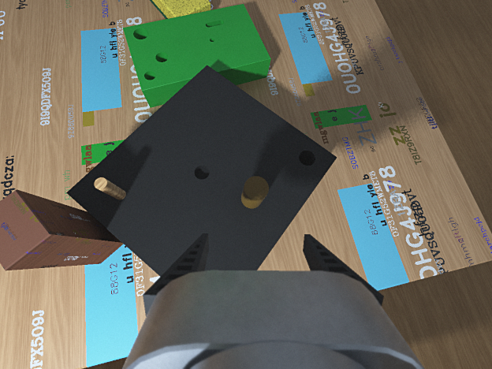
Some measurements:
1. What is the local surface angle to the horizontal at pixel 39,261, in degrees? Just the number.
90
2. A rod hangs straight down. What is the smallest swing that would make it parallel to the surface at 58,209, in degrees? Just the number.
0
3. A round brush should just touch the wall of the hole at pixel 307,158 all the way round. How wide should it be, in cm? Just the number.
2
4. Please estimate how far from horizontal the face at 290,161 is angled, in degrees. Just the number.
0
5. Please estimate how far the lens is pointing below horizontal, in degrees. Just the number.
73
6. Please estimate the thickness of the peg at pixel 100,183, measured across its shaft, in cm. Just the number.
1
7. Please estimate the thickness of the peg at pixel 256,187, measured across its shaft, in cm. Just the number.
2
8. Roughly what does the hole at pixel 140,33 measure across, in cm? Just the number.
2
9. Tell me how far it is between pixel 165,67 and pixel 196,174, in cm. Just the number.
16
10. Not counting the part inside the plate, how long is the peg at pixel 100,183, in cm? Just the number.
4
